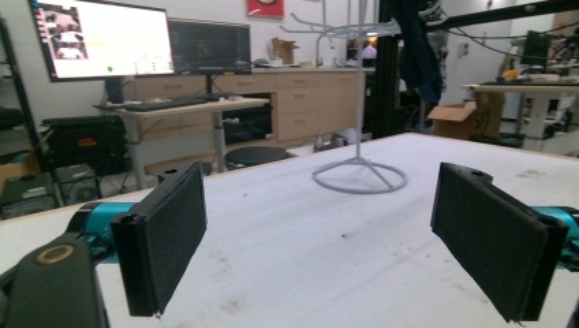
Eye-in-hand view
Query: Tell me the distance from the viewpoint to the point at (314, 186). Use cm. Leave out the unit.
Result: 41.6
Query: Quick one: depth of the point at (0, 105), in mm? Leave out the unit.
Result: 2287
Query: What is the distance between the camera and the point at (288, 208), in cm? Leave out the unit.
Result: 35.0
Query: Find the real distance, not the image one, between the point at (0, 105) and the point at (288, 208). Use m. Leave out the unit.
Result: 3.003
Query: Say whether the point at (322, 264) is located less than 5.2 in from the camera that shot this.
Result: no
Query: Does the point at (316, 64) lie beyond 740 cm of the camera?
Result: no
